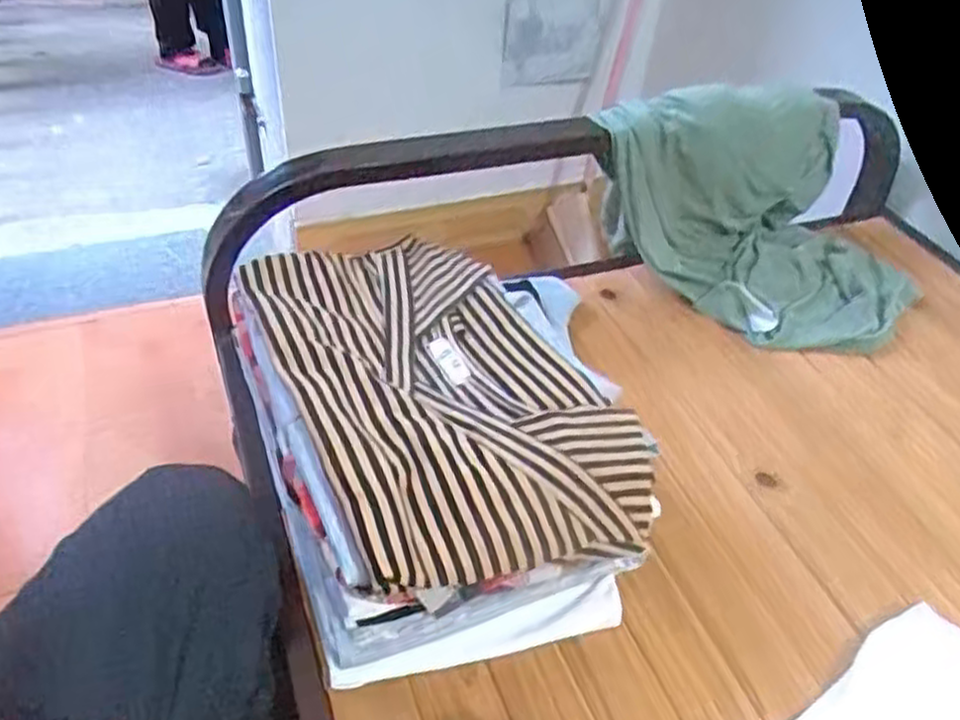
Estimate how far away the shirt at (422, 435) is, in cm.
54.6
